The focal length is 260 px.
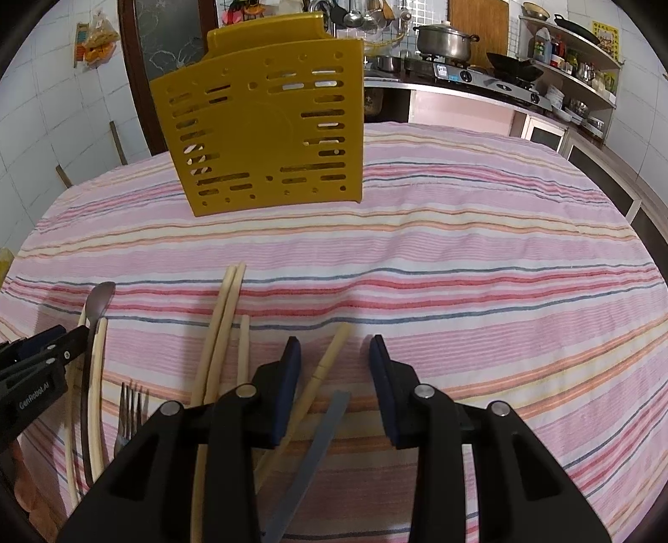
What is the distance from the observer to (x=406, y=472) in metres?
0.083

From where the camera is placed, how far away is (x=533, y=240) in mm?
168

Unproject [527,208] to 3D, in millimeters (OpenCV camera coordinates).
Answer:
(189, -62, 197)

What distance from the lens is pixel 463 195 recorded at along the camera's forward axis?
0.206m

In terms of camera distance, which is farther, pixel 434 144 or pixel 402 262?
pixel 434 144

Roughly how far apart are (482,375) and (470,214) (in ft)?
0.434

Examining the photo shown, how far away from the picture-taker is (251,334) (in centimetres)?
13.0

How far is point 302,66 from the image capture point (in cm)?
12.7

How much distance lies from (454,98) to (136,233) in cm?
108.6

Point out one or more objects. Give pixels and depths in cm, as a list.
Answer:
- chopstick [328,361]: 11.8 cm
- grey knife [328,424]: 9.8 cm
- fork [131,403]: 9.9 cm

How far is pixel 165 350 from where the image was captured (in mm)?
123

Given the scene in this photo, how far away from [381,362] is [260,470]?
0.235 feet

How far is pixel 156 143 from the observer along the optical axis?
49.24 inches

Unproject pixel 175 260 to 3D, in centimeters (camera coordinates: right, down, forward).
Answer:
(-11.9, -0.8, 16.9)

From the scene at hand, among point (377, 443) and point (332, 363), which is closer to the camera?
point (377, 443)

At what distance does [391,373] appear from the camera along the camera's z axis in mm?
86

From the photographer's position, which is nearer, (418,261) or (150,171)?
(418,261)

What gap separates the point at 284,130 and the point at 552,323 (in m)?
0.223
